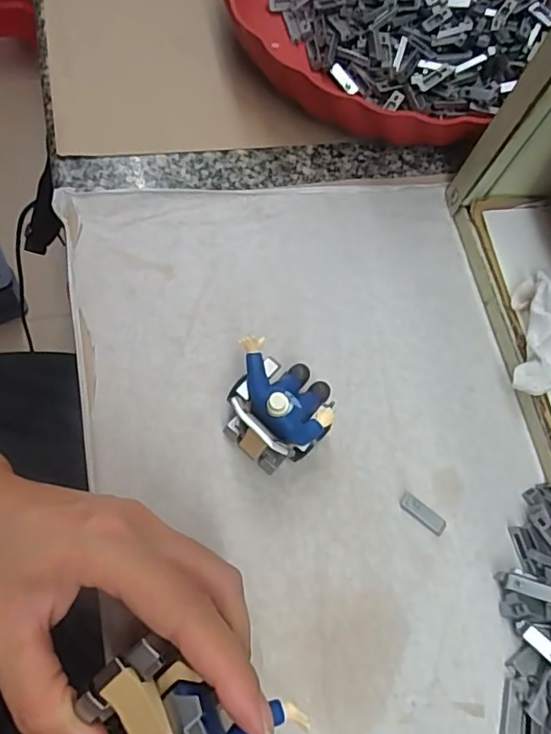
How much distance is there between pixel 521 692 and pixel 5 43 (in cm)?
144.3

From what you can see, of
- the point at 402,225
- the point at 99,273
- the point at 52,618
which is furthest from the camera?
the point at 402,225

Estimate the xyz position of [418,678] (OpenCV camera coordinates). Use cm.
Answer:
(6.5, 14.1, 24.8)

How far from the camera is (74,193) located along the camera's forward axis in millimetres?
308

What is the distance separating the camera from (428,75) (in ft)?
1.150

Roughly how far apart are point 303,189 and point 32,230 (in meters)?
0.488

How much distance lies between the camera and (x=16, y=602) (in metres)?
0.175

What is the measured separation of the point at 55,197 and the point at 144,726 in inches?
10.41

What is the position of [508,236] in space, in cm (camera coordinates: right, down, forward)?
(14.0, -7.8, 32.8)

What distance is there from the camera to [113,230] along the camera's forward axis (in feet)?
1.012

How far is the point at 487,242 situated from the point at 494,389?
8.7 centimetres

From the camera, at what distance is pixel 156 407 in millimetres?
277

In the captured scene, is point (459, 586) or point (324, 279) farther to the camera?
point (324, 279)

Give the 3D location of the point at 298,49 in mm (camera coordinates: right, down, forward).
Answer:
(16, -216, 372)

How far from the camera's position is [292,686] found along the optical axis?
241 millimetres

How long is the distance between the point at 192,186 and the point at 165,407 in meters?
0.137

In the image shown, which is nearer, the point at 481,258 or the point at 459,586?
the point at 459,586

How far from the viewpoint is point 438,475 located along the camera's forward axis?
0.935 ft

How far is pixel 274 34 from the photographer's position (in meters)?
0.378

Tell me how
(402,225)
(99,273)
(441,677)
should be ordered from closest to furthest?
(441,677) → (99,273) → (402,225)

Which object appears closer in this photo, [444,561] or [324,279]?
[444,561]

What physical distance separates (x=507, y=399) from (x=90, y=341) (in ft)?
0.746

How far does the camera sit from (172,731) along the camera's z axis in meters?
0.160
